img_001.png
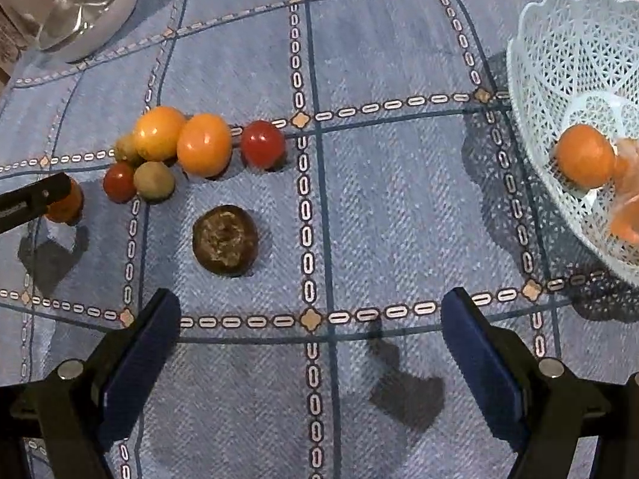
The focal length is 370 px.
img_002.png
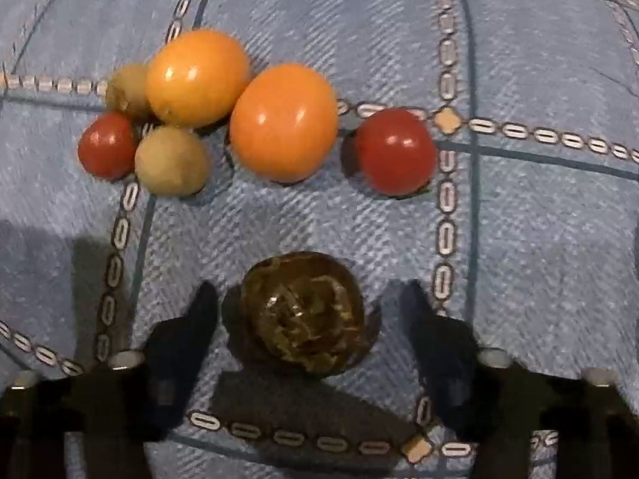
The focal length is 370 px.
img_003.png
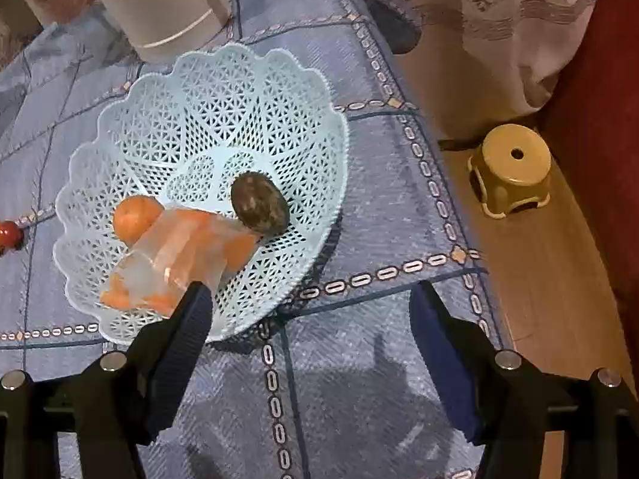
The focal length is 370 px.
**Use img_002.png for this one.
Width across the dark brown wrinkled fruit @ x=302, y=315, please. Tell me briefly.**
My estimate is 0.038m.

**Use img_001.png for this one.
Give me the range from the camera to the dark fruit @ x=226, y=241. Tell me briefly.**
0.205m from the camera.

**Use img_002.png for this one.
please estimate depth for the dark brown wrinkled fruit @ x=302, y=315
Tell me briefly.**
It's roughly 0.105m from the lens.

